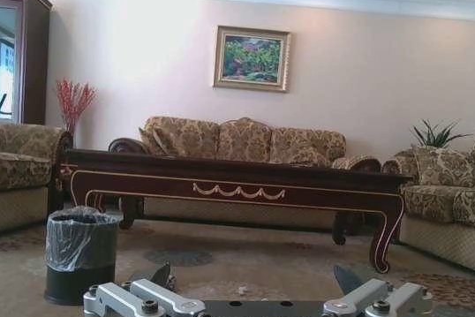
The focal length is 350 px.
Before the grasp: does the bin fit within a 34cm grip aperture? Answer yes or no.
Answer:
yes
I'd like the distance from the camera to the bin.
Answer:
106.6cm
